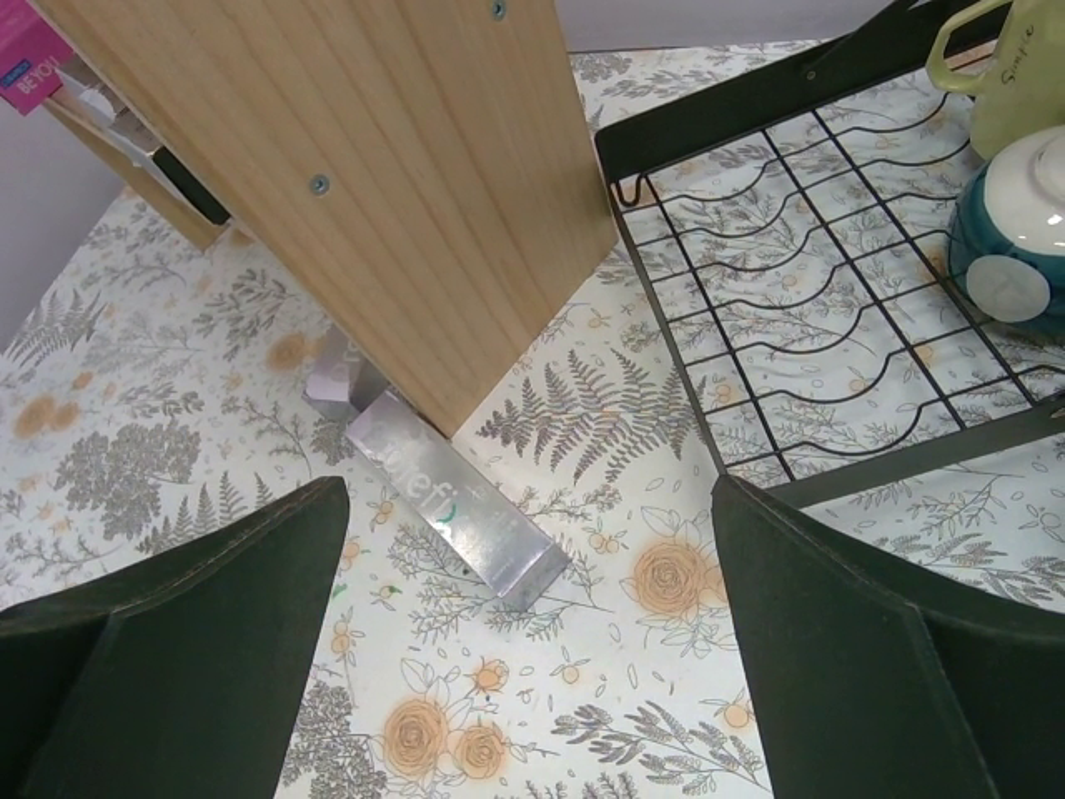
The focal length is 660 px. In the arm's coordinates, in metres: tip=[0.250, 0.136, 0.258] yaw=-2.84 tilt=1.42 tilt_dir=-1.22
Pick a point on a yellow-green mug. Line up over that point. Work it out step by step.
Yellow-green mug: at (1019, 92)
Where the gripper would land: (670, 666)
Error right in the picture ≈ 0.234 m
Error up in the picture ≈ 0.282 m
Picture right, in the arm's axes = (cos(yaw), sin(yaw)) = (cos(-2.84), sin(-2.84)) = (-0.955, -0.297)
Picture up, in the arm's axes = (-sin(yaw), cos(yaw)) = (0.297, -0.955)
Move = error right × picture right + error up × picture up = 0.234 × (-0.955, -0.297) + 0.282 × (0.297, -0.955) = (-0.140, -0.339) m
New position = tip + move = (0.250, 0.136) + (-0.140, -0.339) = (0.110, -0.203) m
Distance to move = √((-0.140)² + (-0.339)²) = 0.367 m
Lined up already (within 0.02 m)? 0.367 ≥ 0.02, so no
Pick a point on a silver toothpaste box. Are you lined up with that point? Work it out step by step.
Silver toothpaste box: at (501, 545)
Where the gripper would land: (670, 666)
Error right in the picture ≈ -0.083 m
Error up in the picture ≈ 0.063 m
Picture right, in the arm's axes = (cos(yaw), sin(yaw)) = (cos(-2.84), sin(-2.84)) = (-0.955, -0.297)
Picture up, in the arm's axes = (-sin(yaw), cos(yaw)) = (0.297, -0.955)
Move = error right × picture right + error up × picture up = -0.083 × (-0.955, -0.297) + 0.063 × (0.297, -0.955) = (0.098, -0.036) m
New position = tip + move = (0.250, 0.136) + (0.098, -0.036) = (0.348, 0.100) m
Distance to move = √(0.098² + (-0.036)²) = 0.104 m
Lined up (within 0.02 m)? 0.104 ≥ 0.02, so no
